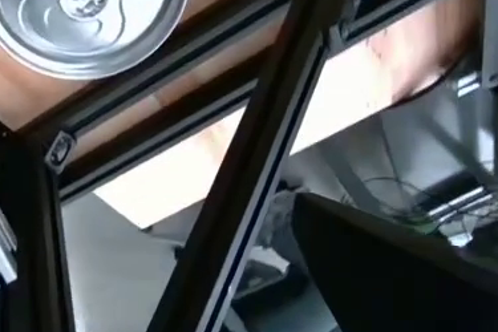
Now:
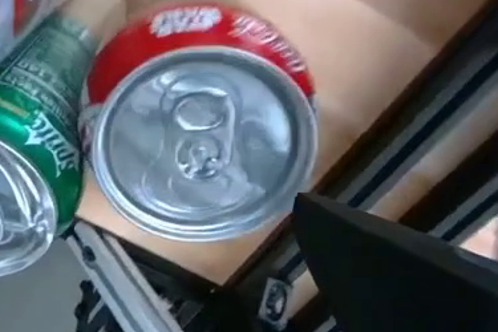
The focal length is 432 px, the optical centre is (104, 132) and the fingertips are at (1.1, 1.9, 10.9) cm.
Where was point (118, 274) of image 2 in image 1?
out of view
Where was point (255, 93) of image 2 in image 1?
out of view
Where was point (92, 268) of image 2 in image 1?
out of view
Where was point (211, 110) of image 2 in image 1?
out of view
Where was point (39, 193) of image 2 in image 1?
out of view
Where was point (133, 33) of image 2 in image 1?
out of view
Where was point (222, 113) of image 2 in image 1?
out of view
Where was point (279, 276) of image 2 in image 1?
[69, 131]
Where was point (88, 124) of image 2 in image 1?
out of view
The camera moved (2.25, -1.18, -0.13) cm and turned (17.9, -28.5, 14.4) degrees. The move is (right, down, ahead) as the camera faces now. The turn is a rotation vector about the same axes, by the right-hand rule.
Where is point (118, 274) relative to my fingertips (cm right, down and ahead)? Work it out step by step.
In image 1: out of view, so can't triangulate
Depth ≈ 25.8 cm
Right of the camera = (x − centre x) × depth ÷ focal length = (118 − 104) × 25.8 ÷ 432 = 0.8 cm
Down from the camera = (y − centre y) × depth ÷ focal length = (274 − 132) × 25.8 ÷ 432 = 8.5 cm
Offset = (right, down, depth) − fingertips = (0.8, 8.5, 25.8) − (1.1, 1.9, 10.9) = (-0.3, 6.6, 14.9) cm
Between the fingers? no
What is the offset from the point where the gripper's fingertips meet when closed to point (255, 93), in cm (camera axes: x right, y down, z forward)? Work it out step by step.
In image 1: out of view, so can't triangulate
Depth ≈ 10.5 cm
Right of the camera = (x − centre x) × depth ÷ focal length = (255 − 104) × 10.5 ÷ 432 = 3.7 cm
Down from the camera = (y − centre y) × depth ÷ focal length = (93 − 132) × 10.5 ÷ 432 = -0.9 cm
Offset = (right, down, depth) − fingertips = (3.7, -0.9, 10.5) − (1.1, 1.9, 10.9) = (2.6, -2.8, -0.4) cm
Between the fingers? no
